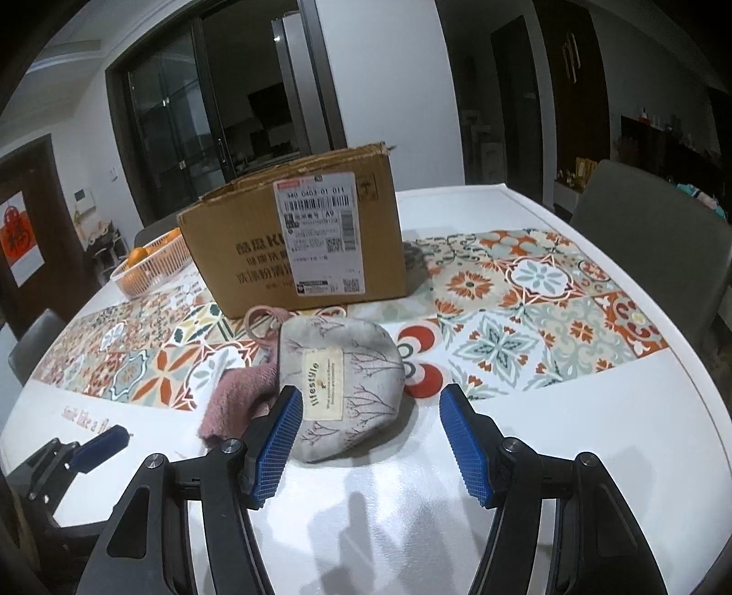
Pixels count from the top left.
In terms of distance to the camera, which is greater: the grey fabric pouch located at <341, 389> or the surface at <532, 189>?
A: the grey fabric pouch located at <341, 389> B: the surface at <532, 189>
Answer: B
Would you say the surface at <465, 183> or the surface at <530, 348> is farther from the camera?
A: the surface at <465, 183> B: the surface at <530, 348>
Answer: A
What's the z-distance of the surface at <334, 272> from the camera?
A: 281 mm B: 970 mm C: 522 mm
Answer: A
Tell me if the surface at <233, 151> is nearer to the camera than 5000 mm.
A: Yes B: No
Answer: A
Distance between the surface at <556, 392> and the grey fabric pouch located at <341, 389> please
A: 160 mm B: 345 mm C: 74 mm
Answer: A
